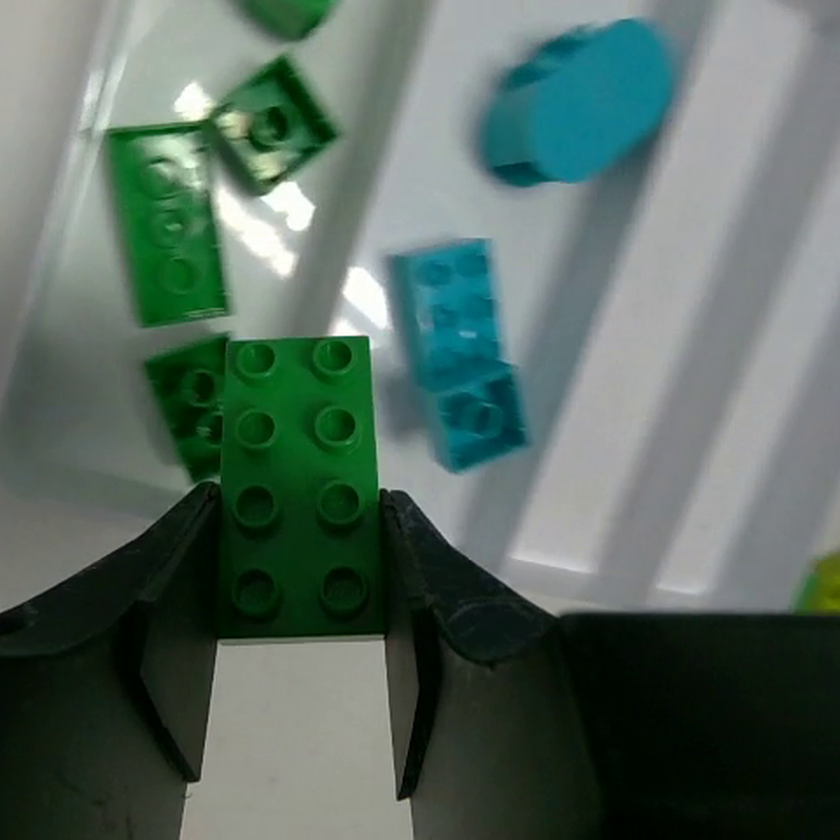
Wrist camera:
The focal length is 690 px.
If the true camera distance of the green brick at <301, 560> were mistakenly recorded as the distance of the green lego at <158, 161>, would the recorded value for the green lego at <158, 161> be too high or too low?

too low

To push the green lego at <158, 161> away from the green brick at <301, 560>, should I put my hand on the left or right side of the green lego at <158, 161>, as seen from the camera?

right

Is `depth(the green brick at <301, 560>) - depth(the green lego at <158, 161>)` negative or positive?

negative

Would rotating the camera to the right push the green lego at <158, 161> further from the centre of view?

yes

